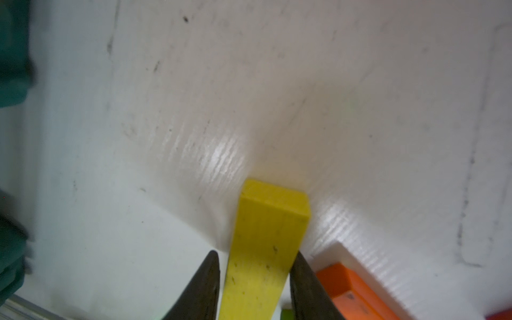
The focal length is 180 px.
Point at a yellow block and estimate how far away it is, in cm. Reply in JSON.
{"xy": [274, 212], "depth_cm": 6.9}
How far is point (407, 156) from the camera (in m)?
0.07
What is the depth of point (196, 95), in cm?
7.0
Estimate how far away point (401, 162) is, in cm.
6.7
